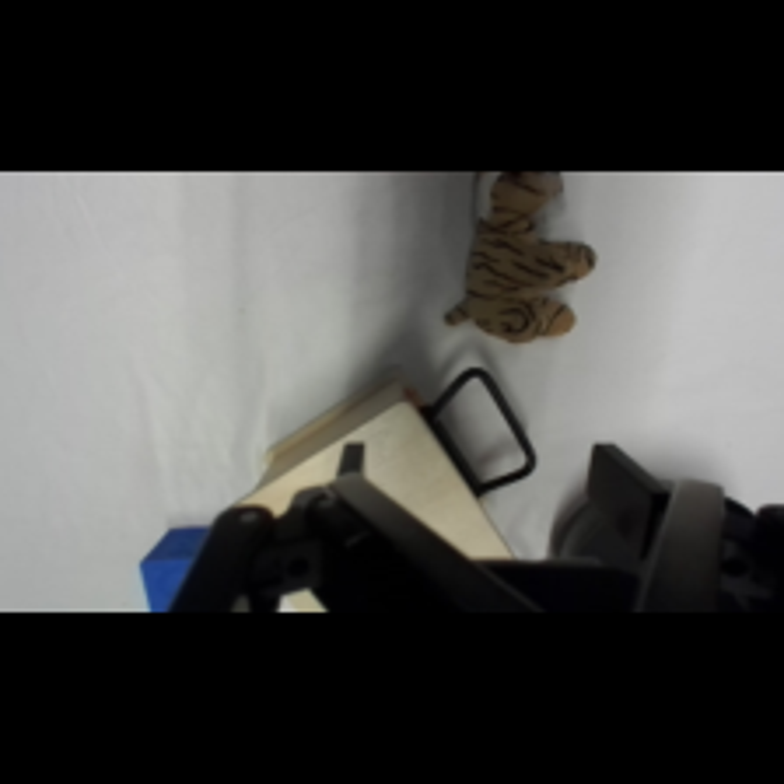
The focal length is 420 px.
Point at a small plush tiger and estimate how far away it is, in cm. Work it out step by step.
Position in the image: (512, 274)
Opposite edges: (478, 239), (583, 278)
Span in the image = √((583 - 478)² + (278 - 239)²) = 112 px
Actual span ≈ 8.5 cm
Depth = focal length · actual span / span in the image = 420 · 8.5 / 112 = 31.9 cm
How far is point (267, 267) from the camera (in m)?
0.358
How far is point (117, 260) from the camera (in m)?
0.357
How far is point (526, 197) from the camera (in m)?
0.296
